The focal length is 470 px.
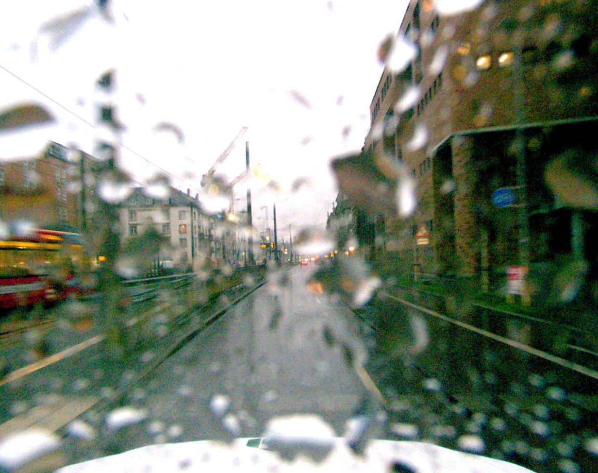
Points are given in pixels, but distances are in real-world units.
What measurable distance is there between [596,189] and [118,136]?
2474 cm

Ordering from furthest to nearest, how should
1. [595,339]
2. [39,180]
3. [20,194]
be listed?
[39,180], [20,194], [595,339]

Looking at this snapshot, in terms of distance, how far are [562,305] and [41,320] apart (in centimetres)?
1701

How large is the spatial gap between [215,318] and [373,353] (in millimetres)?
5689

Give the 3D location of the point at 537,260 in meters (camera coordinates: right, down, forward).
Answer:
(14.71, 1.52, 30.07)

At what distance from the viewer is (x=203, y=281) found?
47.3 feet

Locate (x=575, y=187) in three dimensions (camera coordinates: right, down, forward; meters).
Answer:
(13.99, -2.41, 24.89)

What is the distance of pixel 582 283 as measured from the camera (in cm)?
2064

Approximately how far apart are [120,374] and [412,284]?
21761 mm

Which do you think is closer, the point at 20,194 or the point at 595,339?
the point at 595,339

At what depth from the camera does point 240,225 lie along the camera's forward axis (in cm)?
1990

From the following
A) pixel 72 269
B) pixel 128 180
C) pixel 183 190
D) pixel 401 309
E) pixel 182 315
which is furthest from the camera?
pixel 401 309

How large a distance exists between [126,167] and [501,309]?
11.3 metres

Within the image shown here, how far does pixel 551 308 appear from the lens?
543 inches

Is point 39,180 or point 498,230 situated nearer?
point 498,230

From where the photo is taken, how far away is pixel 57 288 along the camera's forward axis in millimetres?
16586

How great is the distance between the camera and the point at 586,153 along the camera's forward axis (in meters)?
29.9

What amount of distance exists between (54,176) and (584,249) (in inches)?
2553

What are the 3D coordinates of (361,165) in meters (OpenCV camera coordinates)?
(9.49, -10.84, 74.72)

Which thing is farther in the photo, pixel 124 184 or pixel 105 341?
pixel 105 341

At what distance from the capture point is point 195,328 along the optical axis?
10470 millimetres

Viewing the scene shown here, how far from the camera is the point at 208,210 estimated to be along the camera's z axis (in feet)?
64.6

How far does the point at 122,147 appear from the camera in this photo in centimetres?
753
